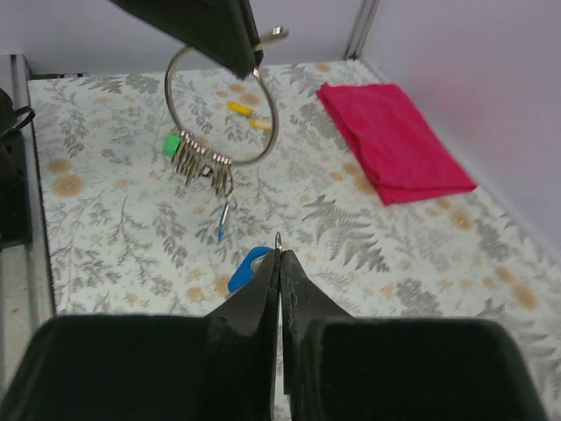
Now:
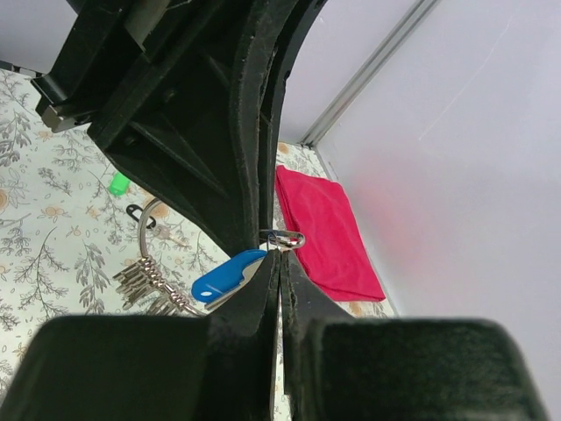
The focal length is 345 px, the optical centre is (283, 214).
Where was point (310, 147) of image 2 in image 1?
[355, 58]
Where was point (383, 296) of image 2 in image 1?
[474, 185]
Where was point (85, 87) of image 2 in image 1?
moved
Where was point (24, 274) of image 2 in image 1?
[114, 237]
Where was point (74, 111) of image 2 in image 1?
moved
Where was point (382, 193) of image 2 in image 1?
[445, 75]
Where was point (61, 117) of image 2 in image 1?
moved
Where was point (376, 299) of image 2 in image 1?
[466, 189]
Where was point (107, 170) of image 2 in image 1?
[158, 136]
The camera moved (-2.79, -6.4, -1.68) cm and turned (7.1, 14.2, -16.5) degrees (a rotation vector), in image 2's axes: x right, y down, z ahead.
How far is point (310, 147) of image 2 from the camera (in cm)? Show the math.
Match in image 1: (355, 58)
Lens distortion: small
With the camera's turn undone = (355, 58) rotated by (-7.1, -14.2, 16.5) degrees = (301, 123)
Parallax in y = 123 − 147 = -24 px
Pixels from centre = 123 − 214 = -91 px
Depth = (focal length × move down − pixels from centre × move ahead) ÷ parallax = (345 × (-6.4) − (-91) × (-1.68)) ÷ (-24) = (-2208 − 152.88) ÷ (-24) = -2360.88 ÷ (-24) = 98.4 cm
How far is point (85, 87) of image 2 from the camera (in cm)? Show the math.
Match in image 1: it moved, so can't triangulate
Depth by eye ≈ 11.5 cm
